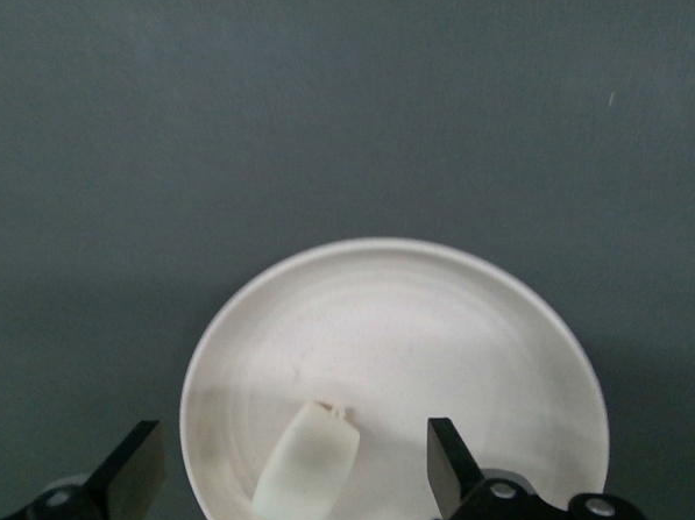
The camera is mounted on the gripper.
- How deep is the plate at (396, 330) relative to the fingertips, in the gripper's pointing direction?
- About 5.8 centimeters.
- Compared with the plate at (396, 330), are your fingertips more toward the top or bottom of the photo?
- Bottom.
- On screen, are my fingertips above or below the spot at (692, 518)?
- Above.
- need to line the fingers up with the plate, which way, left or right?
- Right.
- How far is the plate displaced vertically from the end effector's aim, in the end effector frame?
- 3.2 centimeters up.
